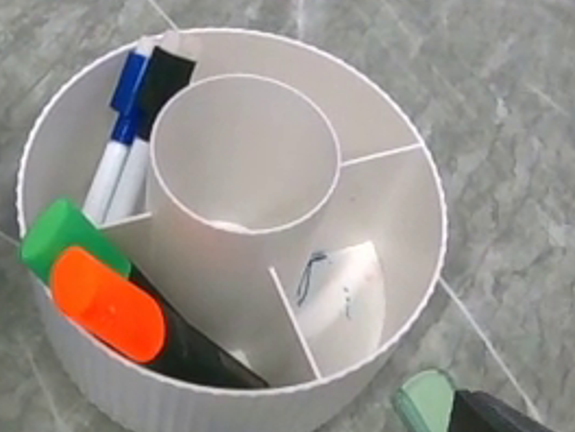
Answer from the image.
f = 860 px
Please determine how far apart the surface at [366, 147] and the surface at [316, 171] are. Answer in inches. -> 2.3 in
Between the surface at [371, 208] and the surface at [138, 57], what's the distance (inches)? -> 4.3 in
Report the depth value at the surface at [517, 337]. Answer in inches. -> 15.6 in
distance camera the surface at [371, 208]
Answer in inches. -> 13.7 in
